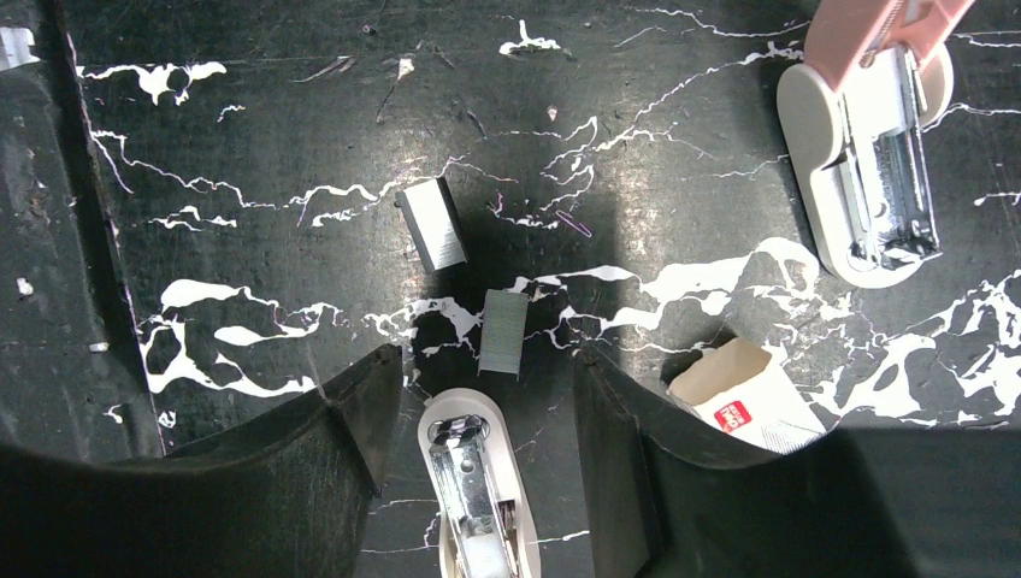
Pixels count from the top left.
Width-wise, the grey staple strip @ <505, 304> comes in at 12 millimeters.
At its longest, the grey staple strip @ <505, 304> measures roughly 25 millimeters.
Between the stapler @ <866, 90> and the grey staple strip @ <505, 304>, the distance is 107 millimeters.
